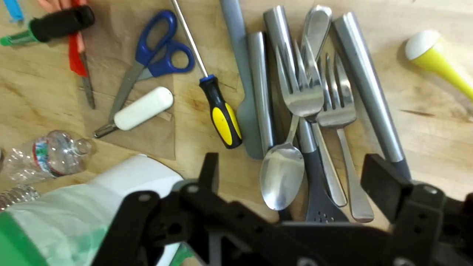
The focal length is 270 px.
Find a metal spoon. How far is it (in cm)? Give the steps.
Pixel: (281, 174)
Edge pixels: (273, 209), (295, 115)
Size in pixels = sqrt((295 - 273)^2 + (209 - 115)^2) = 97 px
Actual size ≈ 12.3 cm
Distance = focal length * actual size / size in pixels = 270 * 12.3 / 97 = 34.2 cm
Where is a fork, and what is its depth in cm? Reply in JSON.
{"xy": [337, 115], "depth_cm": 29.5}
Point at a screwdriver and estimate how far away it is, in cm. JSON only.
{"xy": [222, 113], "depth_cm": 32.8}
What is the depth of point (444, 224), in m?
0.112
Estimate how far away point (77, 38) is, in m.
0.362
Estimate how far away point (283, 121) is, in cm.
33.1
